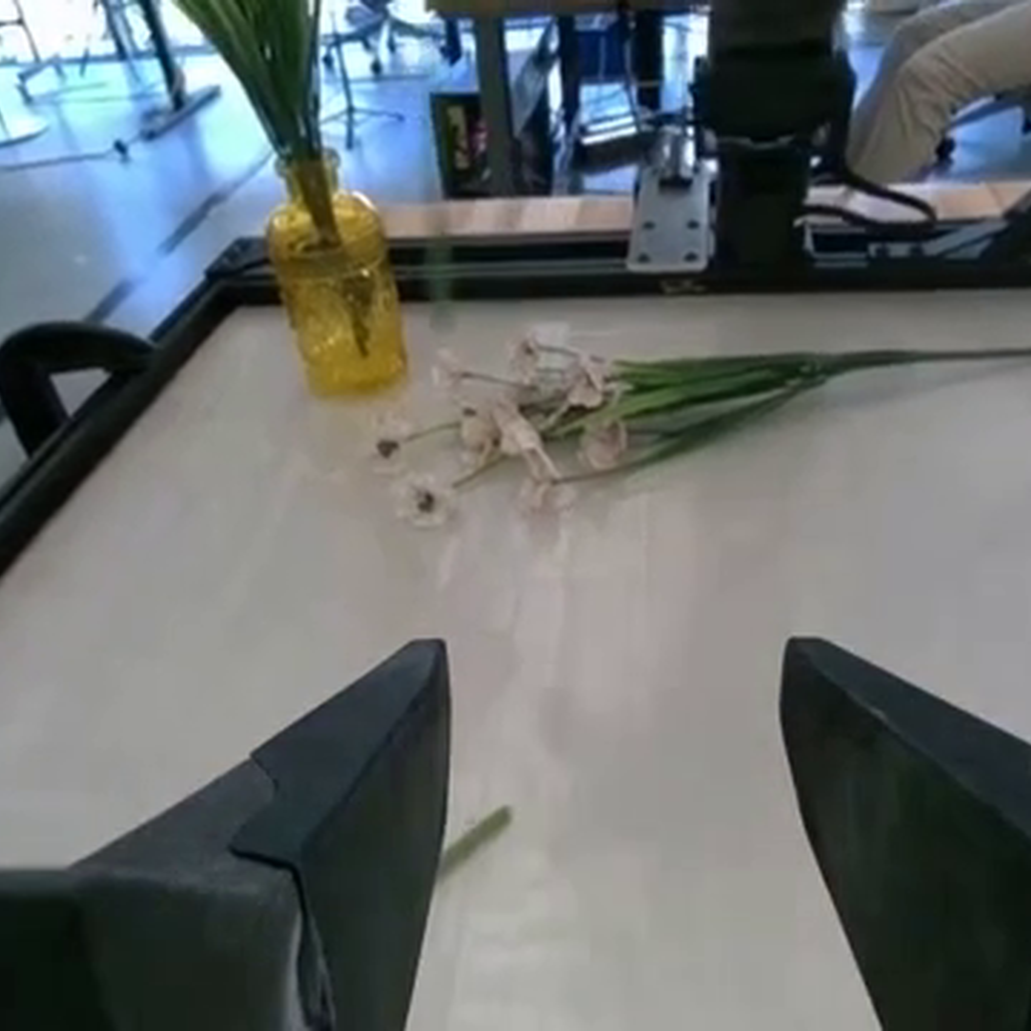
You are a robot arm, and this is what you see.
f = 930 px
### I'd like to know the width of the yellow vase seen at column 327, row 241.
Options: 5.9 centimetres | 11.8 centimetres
5.9 centimetres

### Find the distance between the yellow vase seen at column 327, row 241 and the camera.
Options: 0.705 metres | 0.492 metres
0.492 metres

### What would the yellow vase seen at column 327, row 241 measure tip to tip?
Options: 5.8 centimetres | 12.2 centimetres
12.2 centimetres

